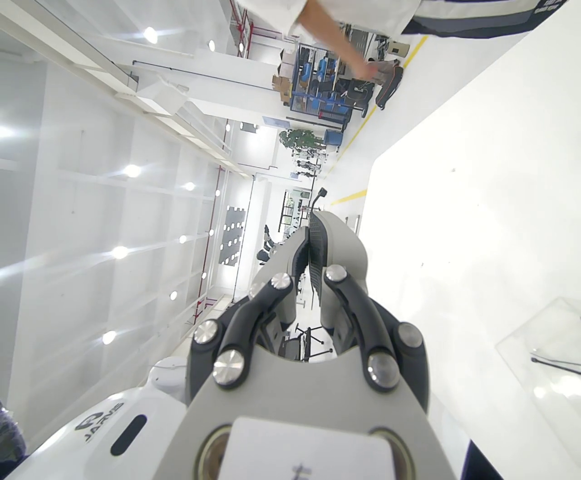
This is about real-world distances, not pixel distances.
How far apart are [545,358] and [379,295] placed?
1.336 ft

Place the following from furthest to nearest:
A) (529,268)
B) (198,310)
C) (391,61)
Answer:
1. (198,310)
2. (391,61)
3. (529,268)

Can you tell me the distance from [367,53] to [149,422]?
4.634 metres

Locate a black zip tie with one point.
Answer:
[320,195]

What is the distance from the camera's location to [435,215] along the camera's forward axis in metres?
0.436

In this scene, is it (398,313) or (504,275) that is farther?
(398,313)

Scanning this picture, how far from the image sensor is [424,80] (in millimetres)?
1833

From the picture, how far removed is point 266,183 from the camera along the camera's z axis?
7603 millimetres

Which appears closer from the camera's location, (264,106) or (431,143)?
(431,143)

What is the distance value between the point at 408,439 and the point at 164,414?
601mm

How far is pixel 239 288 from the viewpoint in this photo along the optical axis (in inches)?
298.83

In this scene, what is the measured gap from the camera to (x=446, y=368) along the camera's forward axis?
341 mm

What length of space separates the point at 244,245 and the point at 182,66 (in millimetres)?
5357

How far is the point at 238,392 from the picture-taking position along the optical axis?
2.10 inches

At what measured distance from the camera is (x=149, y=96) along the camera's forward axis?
3.953m

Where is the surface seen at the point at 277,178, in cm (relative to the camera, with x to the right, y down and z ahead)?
(-112.6, -170.5, 751.3)

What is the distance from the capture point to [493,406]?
10.27 inches

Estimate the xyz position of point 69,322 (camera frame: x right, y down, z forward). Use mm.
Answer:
(-4437, 1827, 3746)
